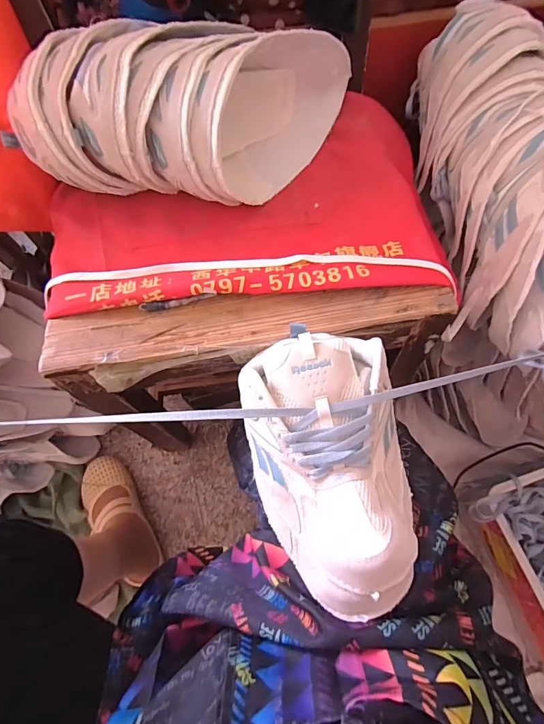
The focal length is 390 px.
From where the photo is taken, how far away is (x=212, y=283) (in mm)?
400

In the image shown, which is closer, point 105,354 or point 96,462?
point 105,354

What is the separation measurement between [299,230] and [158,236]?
0.542 ft

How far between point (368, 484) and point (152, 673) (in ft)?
0.840

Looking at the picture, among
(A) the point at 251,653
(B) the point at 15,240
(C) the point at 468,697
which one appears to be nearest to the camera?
(C) the point at 468,697

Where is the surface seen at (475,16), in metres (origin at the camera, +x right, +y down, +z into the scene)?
(0.230, -0.389, 0.423)

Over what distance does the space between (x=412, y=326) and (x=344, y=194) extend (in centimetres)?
17.9

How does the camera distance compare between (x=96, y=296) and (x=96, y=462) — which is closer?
(x=96, y=296)

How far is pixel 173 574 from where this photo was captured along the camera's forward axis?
0.494 metres

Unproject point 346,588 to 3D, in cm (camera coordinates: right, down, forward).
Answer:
(5.9, 17.7, 30.8)

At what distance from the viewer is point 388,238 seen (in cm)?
43.1

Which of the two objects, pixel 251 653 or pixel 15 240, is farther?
pixel 15 240

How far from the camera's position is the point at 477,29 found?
421 millimetres

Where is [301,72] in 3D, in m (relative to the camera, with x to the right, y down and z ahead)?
(0.033, -0.327, 0.431)

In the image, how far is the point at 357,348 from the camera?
0.390 metres

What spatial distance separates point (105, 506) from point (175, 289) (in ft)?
1.723

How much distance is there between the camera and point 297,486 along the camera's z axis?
344 mm

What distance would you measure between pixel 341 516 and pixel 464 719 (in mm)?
138

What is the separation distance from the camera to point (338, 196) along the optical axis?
0.456 meters

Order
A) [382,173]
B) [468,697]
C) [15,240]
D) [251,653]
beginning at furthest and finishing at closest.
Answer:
[15,240] → [382,173] → [251,653] → [468,697]

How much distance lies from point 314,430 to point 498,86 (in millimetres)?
437

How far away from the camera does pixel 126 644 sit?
388 mm

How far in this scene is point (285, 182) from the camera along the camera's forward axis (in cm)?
47.0
